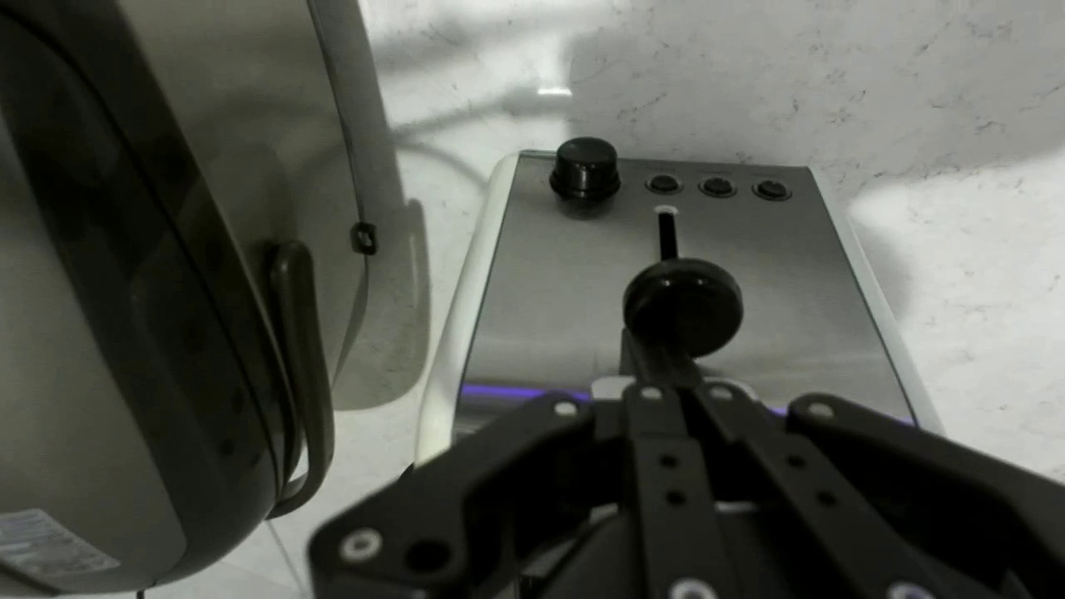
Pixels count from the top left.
If the image is covered over from the top downward, is the knob at (585, 170) hidden before the black lever at (686, 291)?
yes

Moving your eyes downward from the top of the picture, which do you hit first: the knob at (585, 170) or the black lever at (686, 291)?
the knob

